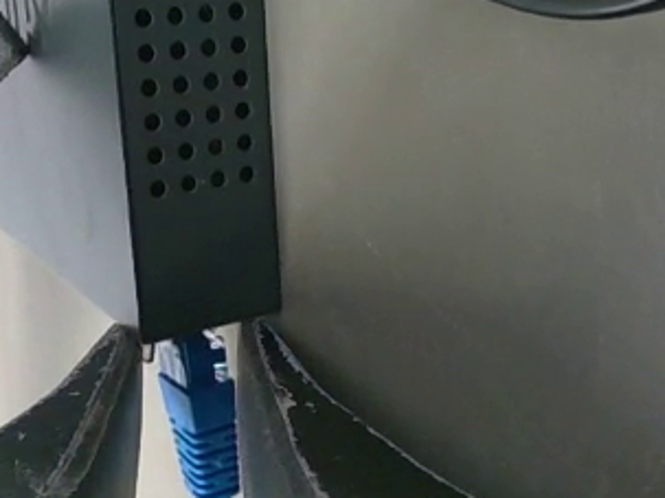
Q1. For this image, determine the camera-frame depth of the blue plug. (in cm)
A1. 14.6 cm

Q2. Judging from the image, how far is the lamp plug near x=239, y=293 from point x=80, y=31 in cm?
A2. No lamp plug in view, so I can't say.

